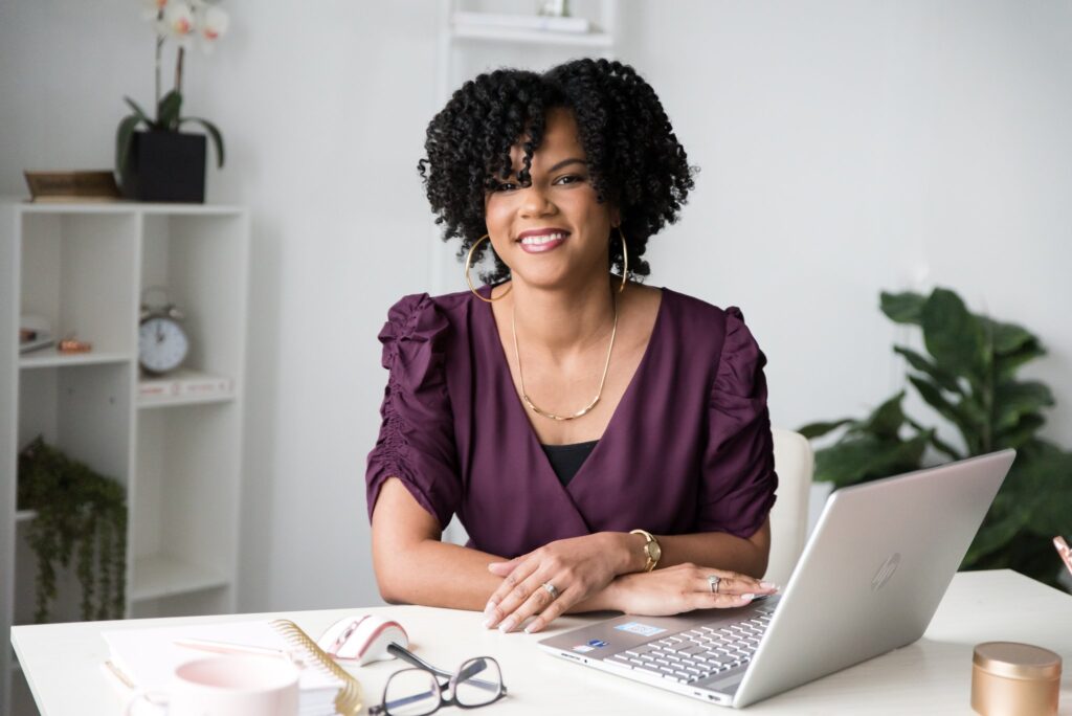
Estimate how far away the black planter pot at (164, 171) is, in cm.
298.0
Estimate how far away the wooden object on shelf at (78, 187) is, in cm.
290.6
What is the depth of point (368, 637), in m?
1.420
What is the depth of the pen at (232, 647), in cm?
135.6
